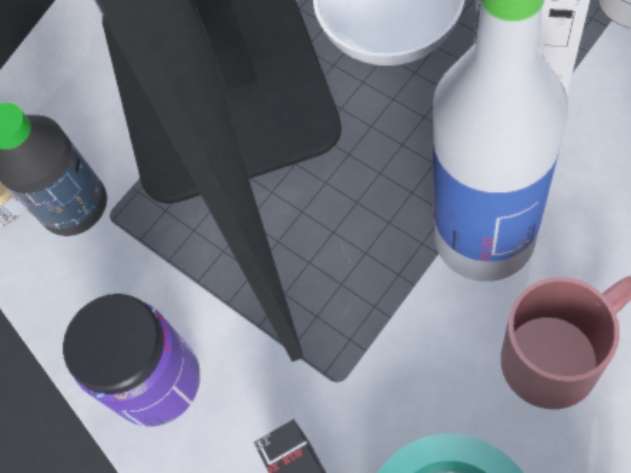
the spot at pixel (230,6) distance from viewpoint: 0.654 metres.
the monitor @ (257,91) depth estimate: 0.742 metres.
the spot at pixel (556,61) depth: 0.585 metres.
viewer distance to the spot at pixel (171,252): 0.704 metres.
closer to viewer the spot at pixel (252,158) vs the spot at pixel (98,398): The spot at pixel (98,398).
